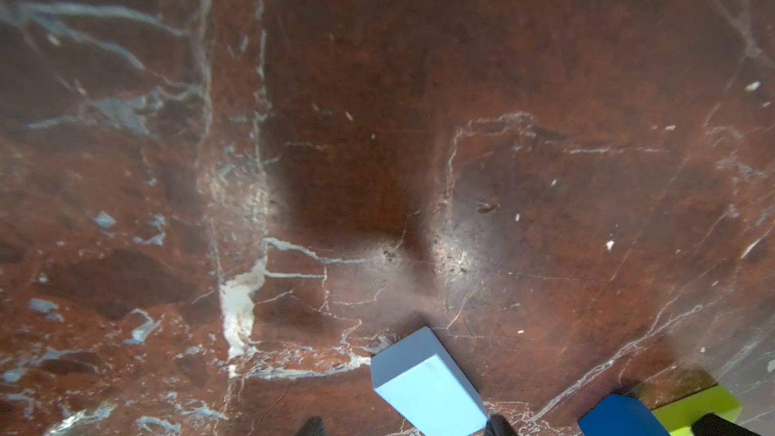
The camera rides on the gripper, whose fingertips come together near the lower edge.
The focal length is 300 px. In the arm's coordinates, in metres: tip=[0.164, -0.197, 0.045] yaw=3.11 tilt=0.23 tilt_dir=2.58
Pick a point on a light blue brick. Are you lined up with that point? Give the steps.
Light blue brick: pixel (429, 389)
Where the gripper would land: (392, 361)
Offset right in the picture ≈ 0.014 m
Offset up in the picture ≈ -0.014 m
Picture right, in the arm's axes = (cos(yaw), sin(yaw)) = (cos(3.11), sin(3.11)) = (-1.000, 0.032)
Picture up, in the arm's axes = (-sin(yaw), cos(yaw)) = (-0.032, -1.000)
Move = offset right × picture right + offset up × picture up = 0.014 × (-1.000, 0.032) + (-0.014) × (-0.032, -1.000) = (-0.014, 0.014) m
Target = tip + move = (0.164, -0.197) + (-0.014, 0.014) = (0.150, -0.183) m
Distance to move = √((-0.014)² + 0.014²) = 0.01980 m
Lined up (within 0.02 m)? 0.01980 < 0.02, so yes
